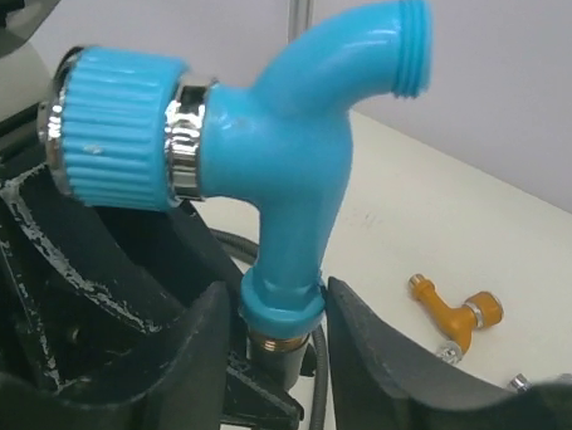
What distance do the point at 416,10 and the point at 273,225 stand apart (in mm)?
60

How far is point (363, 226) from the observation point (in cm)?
67.4

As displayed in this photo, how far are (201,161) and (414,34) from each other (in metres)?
0.051

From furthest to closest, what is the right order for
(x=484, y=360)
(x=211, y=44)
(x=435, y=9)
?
(x=211, y=44) > (x=435, y=9) > (x=484, y=360)

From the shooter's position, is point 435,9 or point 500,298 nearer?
point 500,298

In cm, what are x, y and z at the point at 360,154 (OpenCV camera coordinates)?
(12.1, -9.9, 80.8)

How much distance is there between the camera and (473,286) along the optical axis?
0.605 m

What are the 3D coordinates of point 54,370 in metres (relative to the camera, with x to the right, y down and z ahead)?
(-0.073, 0.049, 0.151)

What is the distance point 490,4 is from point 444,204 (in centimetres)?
27.6

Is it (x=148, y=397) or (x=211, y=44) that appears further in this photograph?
(x=211, y=44)

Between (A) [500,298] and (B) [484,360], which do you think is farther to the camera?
(A) [500,298]

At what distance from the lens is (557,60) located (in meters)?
0.645

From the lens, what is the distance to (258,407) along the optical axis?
164 millimetres

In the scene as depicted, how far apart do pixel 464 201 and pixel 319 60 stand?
67.9 centimetres

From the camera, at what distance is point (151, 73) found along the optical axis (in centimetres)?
11.0

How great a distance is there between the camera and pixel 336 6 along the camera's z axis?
0.839m

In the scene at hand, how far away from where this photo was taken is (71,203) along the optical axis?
0.132m

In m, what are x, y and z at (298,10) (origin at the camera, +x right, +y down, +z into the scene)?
(0.022, -0.354, 0.864)

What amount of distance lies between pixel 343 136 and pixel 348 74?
0.017 m

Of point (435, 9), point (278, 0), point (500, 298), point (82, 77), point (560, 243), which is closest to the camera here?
point (82, 77)

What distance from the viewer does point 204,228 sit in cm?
18.1

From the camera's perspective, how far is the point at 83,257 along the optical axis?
0.132 meters

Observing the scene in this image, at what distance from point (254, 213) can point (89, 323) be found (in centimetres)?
54.0
